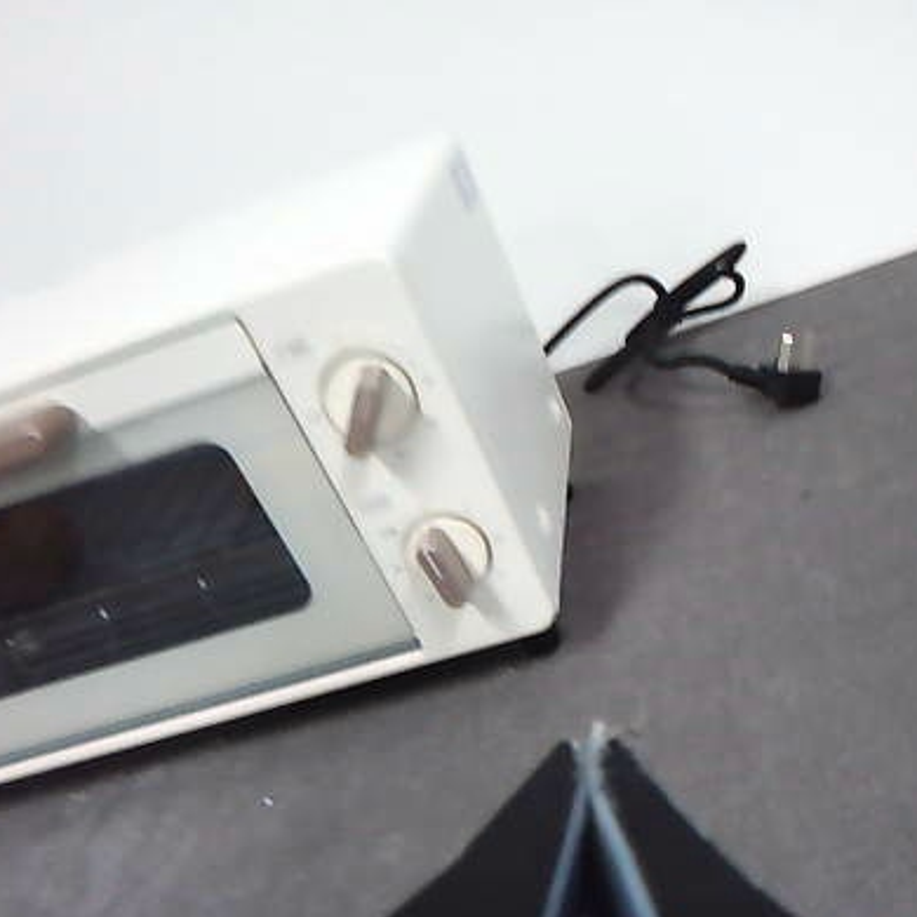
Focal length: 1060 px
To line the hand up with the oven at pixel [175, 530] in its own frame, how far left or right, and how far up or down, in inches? 6.9 in left / 3.1 in down.
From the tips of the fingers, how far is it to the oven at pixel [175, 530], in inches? 14.2 in.
